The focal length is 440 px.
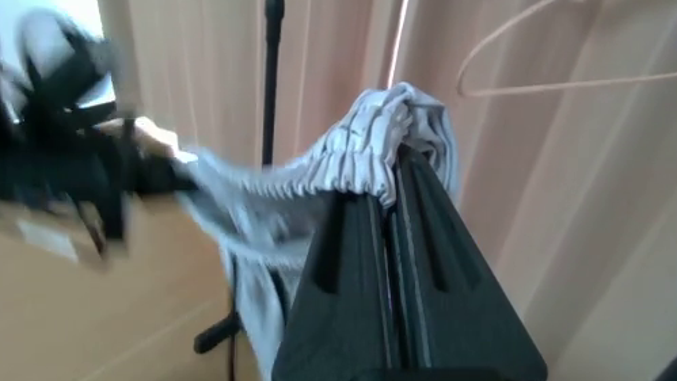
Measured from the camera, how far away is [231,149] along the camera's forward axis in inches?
46.29

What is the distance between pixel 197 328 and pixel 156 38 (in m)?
0.755

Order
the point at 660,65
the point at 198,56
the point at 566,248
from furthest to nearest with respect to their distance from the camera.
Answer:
the point at 198,56 > the point at 566,248 > the point at 660,65

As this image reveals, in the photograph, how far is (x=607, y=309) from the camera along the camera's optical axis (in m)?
0.733

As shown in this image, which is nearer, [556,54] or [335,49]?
[556,54]

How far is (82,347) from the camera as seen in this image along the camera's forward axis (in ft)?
3.442

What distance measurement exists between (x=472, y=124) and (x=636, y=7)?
0.909ft

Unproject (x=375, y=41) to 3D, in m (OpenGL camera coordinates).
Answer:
(0.066, 0.269, -0.783)

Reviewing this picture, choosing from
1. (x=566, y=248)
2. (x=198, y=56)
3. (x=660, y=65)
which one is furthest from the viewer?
(x=198, y=56)

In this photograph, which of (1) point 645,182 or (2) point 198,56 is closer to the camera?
(1) point 645,182

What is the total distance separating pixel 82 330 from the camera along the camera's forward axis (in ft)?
3.558

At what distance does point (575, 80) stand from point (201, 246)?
3.466 feet

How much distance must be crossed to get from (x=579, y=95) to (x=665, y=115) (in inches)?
4.14

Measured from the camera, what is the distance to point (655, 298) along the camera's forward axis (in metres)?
0.677

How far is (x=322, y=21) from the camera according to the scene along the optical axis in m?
0.765

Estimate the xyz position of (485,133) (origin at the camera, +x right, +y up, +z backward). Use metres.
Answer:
(0.241, 0.094, -0.716)

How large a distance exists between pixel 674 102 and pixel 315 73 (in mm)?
571

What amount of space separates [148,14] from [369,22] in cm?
67.7

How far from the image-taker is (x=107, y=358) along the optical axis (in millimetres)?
1033

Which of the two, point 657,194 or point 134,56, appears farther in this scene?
point 134,56

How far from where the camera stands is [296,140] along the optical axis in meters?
0.988

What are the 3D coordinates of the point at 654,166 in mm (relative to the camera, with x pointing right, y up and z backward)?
(433, 33, -588)

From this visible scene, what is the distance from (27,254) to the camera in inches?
49.39
